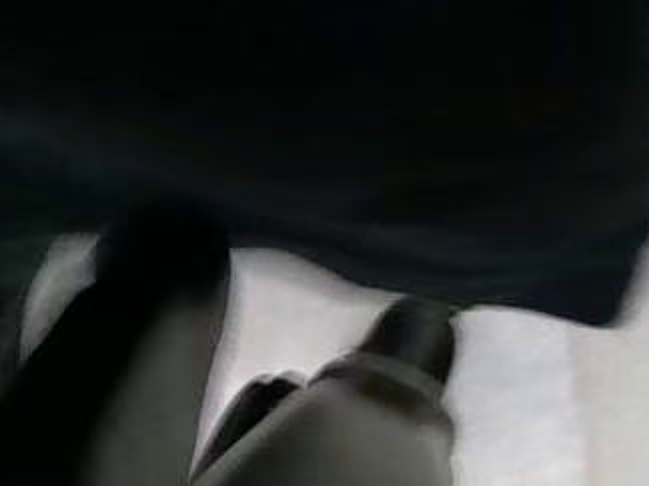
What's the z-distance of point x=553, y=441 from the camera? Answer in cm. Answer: approx. 63.2 centimetres
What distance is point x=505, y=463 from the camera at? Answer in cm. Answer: approx. 63.7 centimetres
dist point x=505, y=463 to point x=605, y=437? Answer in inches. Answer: approx. 3.2 inches
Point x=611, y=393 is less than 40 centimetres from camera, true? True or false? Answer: false
